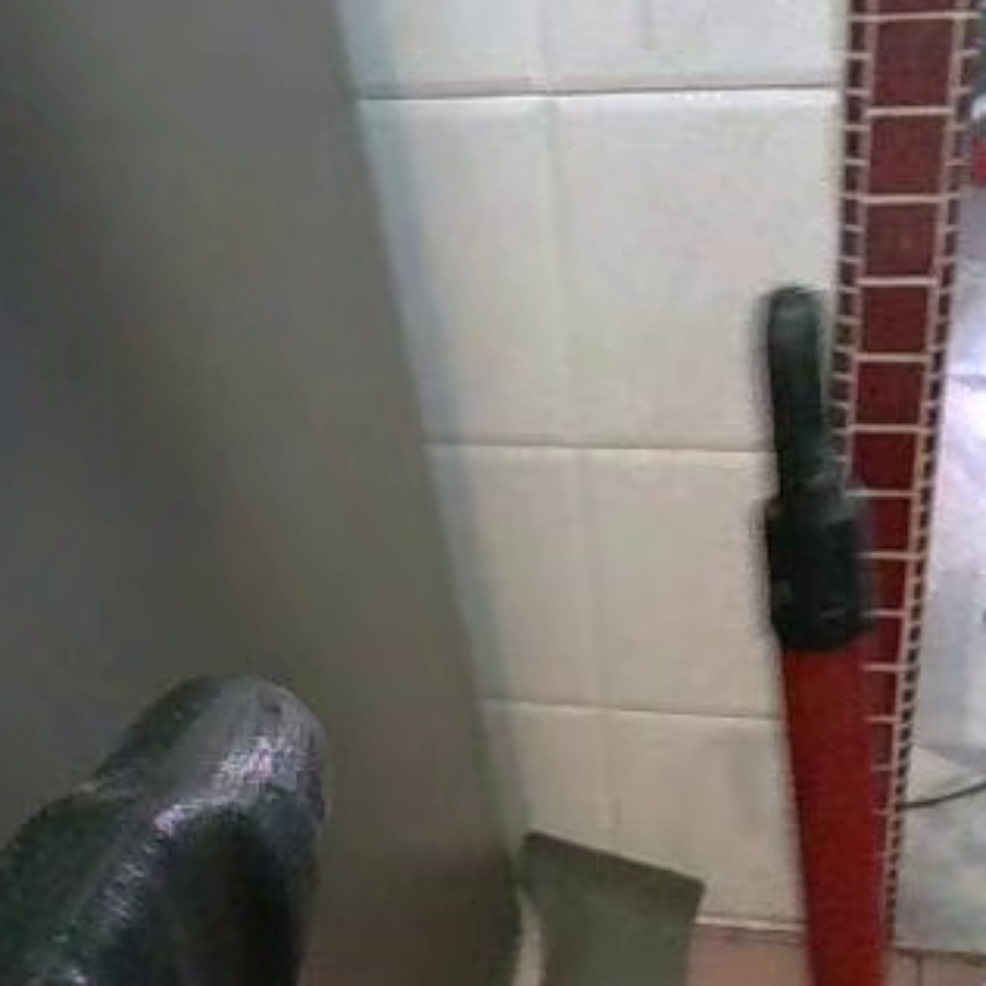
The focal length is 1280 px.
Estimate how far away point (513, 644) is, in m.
1.05
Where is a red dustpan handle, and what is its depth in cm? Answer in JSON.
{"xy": [812, 519], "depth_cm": 25.2}
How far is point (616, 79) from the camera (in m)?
0.77
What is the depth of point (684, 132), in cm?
78.2
